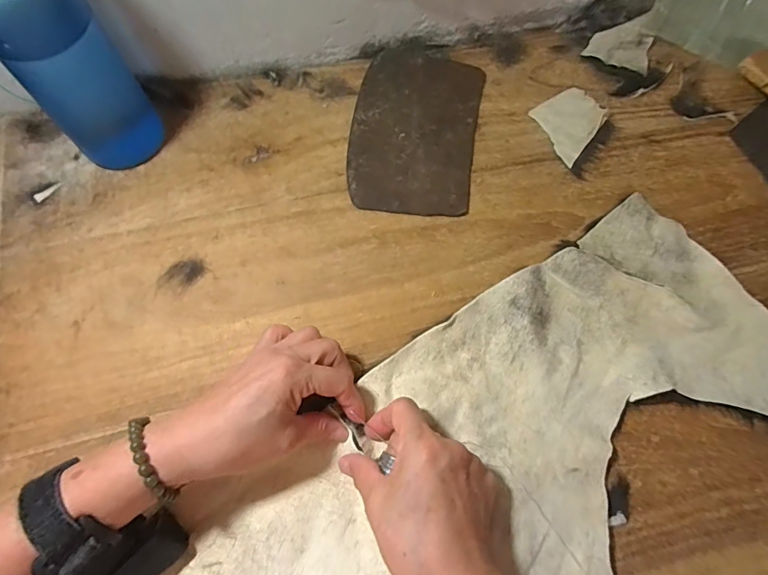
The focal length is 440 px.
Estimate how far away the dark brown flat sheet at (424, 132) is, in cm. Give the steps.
Endpoints: (416, 49), (416, 215)
Physical size ~ 17.7 cm
Size in pixels = 215 - 49 = 166 px
Distance = focal length * physical size / size in pixels = 440 * 17.7 / 166 = 46.9 cm
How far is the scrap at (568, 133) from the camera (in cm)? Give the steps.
Endpoints: (529, 111), (571, 168)
Physical size ~ 7.7 cm
Size in pixels = sqrt((571 - 529)**2 + (168 - 111)**2) = 71 px
Distance = focal length * physical size / size in pixels = 440 * 7.7 / 71 = 47.7 cm
